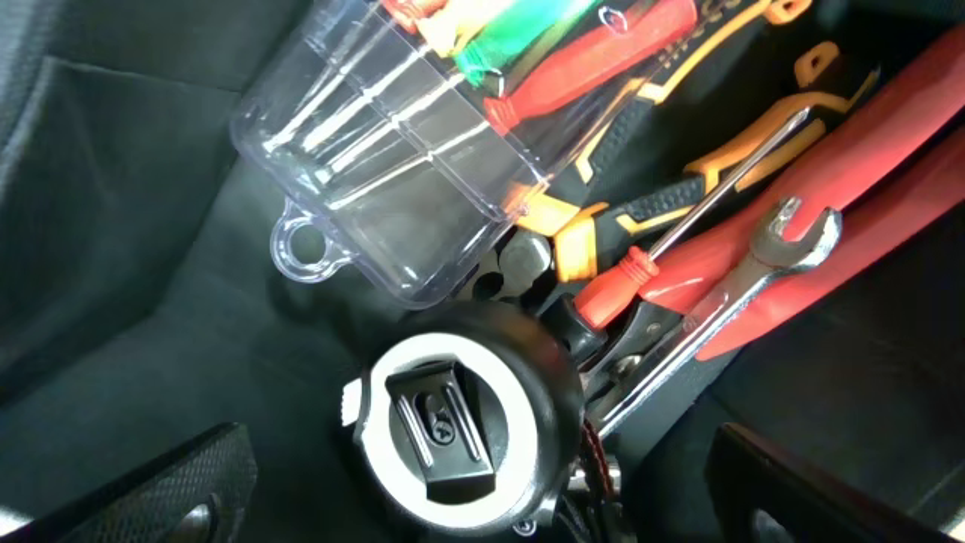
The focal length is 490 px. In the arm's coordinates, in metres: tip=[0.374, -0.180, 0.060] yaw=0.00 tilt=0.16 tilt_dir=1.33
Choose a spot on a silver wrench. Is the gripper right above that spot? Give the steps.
Silver wrench: at (778, 258)
Where the gripper would land: (477, 431)
Error right in the image: about 0.071 m
Error up in the image: about 0.031 m
Image right, in the arm's axes = (cos(yaw), sin(yaw)) = (cos(0.00), sin(0.00)) = (1.000, 0.000)
Image up, in the arm's axes = (-sin(yaw), cos(yaw)) = (0.000, 1.000)
Move = error right * image right + error up * image up = 0.071 * (1.000, 0.000) + 0.031 * (0.000, 1.000) = (0.071, 0.031) m
Target = tip + move = (0.374, -0.180) + (0.071, 0.031) = (0.445, -0.149) m
Distance to move = sqrt(0.071^2 + 0.031^2) = 0.077 m
Lined up (within 0.02 m)? 0.077 >= 0.02, so no
